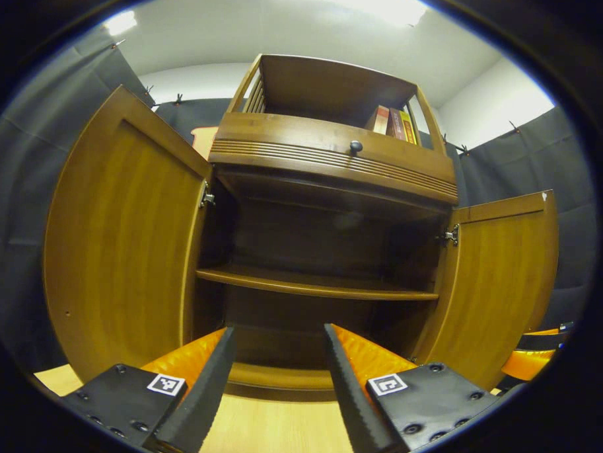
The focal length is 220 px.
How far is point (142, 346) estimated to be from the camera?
18.7 centimetres

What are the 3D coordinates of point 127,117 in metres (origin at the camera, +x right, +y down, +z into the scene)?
(-0.174, -0.134, 0.134)

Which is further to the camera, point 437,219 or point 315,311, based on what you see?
point 315,311

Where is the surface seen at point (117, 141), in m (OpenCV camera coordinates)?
(-0.179, -0.100, 0.133)

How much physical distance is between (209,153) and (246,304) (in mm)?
565

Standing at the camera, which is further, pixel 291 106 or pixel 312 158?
pixel 291 106

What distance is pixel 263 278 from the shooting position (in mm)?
402

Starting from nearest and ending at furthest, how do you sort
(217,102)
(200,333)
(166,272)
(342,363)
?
(342,363) → (166,272) → (200,333) → (217,102)

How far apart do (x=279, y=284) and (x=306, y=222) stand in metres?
0.39

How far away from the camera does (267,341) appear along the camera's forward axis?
678 millimetres

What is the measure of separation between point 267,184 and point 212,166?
12.4cm

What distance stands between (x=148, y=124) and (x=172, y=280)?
10.48 inches

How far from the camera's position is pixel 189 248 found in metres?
0.33

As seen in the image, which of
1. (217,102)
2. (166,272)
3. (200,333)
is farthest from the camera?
(217,102)

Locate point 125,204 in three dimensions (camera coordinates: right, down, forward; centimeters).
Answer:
(-18.9, -3.0, 17.0)

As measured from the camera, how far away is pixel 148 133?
177mm

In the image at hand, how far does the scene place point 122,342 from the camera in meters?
0.15

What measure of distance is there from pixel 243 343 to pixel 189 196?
2.149 ft

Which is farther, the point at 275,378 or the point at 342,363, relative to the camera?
the point at 275,378

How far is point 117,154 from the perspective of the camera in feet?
0.46

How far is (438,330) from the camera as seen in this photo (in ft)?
1.13

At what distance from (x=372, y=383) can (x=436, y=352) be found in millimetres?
453

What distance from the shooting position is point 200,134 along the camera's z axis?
844mm
